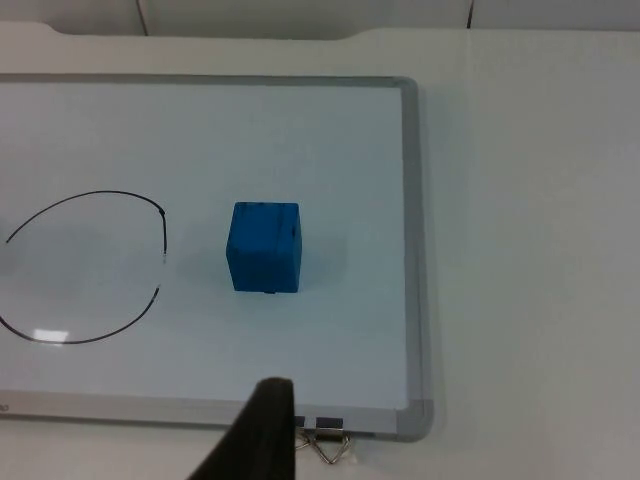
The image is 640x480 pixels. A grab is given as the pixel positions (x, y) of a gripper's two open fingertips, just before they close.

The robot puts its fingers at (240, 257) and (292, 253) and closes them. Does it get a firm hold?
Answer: No

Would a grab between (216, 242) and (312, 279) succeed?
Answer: Yes

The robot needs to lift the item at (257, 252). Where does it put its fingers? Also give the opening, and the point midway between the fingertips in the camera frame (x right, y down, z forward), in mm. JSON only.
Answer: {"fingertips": [[221, 251], [312, 253]], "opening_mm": 71, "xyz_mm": [-40, -4, 465]}

